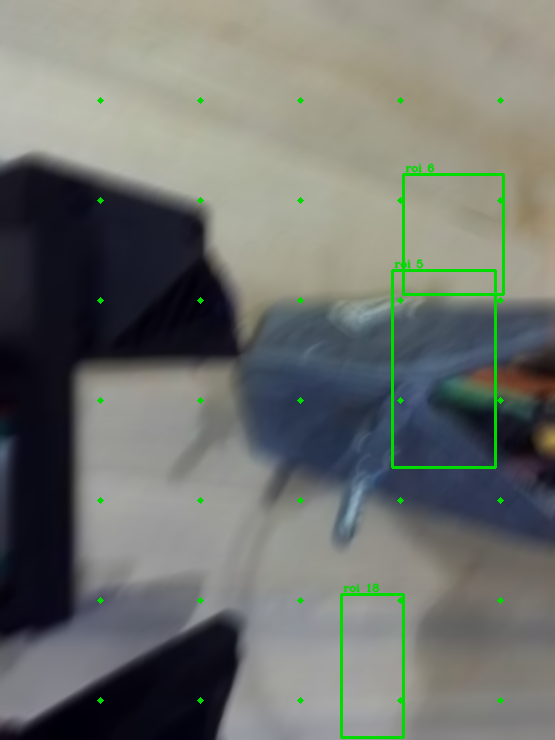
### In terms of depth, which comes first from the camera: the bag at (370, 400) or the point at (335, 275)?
the bag at (370, 400)

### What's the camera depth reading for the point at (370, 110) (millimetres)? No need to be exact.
326 mm

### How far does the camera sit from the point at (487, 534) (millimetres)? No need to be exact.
333 mm

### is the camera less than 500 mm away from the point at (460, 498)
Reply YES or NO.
YES

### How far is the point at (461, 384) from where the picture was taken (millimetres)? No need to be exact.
288 mm

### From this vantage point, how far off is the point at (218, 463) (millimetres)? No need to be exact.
272 mm

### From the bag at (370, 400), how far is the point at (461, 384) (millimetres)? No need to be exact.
91 mm

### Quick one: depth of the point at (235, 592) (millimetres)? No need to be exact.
270 mm

